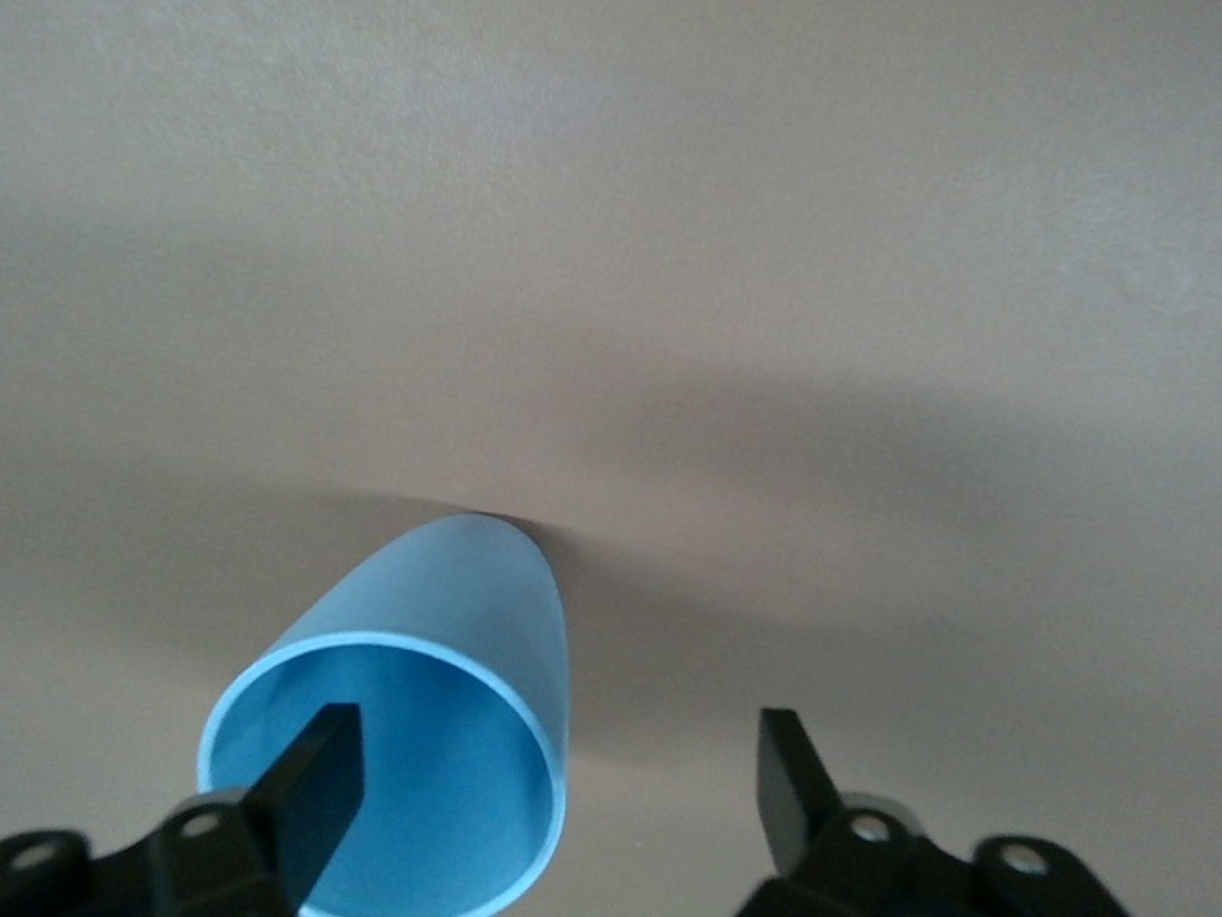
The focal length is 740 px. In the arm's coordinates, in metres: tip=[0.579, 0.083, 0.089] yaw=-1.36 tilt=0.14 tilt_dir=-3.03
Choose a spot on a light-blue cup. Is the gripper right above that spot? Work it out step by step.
Light-blue cup: pixel (440, 635)
Spot straight below the gripper: (567, 730)
Gap right in the picture ≈ -0.026 m
Gap up in the picture ≈ 0.025 m
Picture right, in the arm's axes = (cos(yaw), sin(yaw)) = (cos(-1.36), sin(-1.36)) = (0.209, -0.978)
Picture up, in the arm's axes = (-sin(yaw), cos(yaw)) = (0.978, 0.209)
Move = gap right × picture right + gap up × picture up = -0.026 × (0.209, -0.978) + 0.025 × (0.978, 0.209) = (0.019, 0.031) m
Goal = tip + move = (0.579, 0.083) + (0.019, 0.031) = (0.598, 0.114) m
Distance to move = √(0.019² + 0.031²) = 0.036 m
Lined up (within 0.02 m)? 0.036 ≥ 0.02, so no
